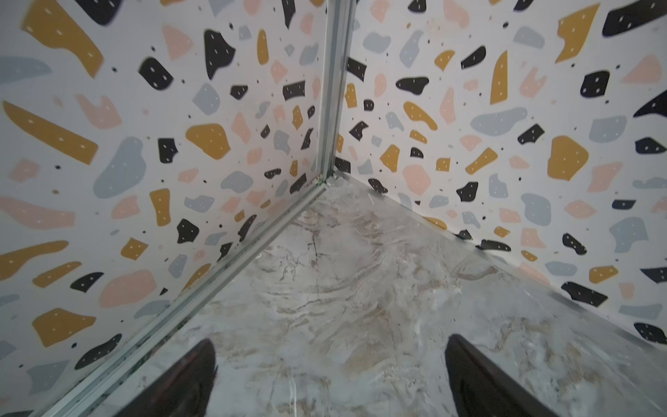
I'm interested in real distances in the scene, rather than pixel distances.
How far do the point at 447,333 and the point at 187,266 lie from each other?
0.401 metres

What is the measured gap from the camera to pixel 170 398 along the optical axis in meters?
0.067

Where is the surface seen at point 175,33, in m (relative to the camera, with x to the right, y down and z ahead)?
(-0.145, -0.164, 0.221)

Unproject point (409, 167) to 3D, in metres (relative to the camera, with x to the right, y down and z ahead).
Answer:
(0.157, -0.092, 0.456)

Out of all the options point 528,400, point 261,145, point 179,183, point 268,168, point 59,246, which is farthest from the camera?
point 268,168

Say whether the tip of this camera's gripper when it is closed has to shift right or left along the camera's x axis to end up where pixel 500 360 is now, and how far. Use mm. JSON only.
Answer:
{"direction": "right", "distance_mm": 238}

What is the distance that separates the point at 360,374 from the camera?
0.294 metres

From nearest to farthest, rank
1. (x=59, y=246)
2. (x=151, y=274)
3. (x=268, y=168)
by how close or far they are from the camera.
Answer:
1. (x=59, y=246)
2. (x=151, y=274)
3. (x=268, y=168)

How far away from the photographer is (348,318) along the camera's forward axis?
33.5 centimetres

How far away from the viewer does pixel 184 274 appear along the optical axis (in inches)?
14.35

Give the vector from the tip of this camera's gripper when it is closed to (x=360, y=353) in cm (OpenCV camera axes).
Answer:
(4.2, 11.5, 21.5)

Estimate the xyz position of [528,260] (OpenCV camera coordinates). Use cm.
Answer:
(36.2, 7.0, 42.4)

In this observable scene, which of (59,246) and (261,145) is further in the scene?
(261,145)

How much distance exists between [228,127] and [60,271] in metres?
0.223

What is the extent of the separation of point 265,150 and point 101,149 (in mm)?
206

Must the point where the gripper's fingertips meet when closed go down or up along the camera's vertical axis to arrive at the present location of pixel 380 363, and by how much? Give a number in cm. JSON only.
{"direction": "down", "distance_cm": 12.5}

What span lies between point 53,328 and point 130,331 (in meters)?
0.091

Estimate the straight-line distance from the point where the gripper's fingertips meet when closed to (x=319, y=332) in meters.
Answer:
0.244

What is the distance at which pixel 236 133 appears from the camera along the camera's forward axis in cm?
32.8

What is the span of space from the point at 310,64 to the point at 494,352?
0.488 metres

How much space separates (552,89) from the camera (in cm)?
28.9

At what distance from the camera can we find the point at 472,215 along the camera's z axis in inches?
17.20

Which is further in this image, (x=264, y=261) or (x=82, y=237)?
(x=264, y=261)

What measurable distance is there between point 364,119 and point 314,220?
0.207m

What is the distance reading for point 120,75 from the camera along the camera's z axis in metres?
0.203

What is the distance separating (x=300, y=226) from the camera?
1.404 ft
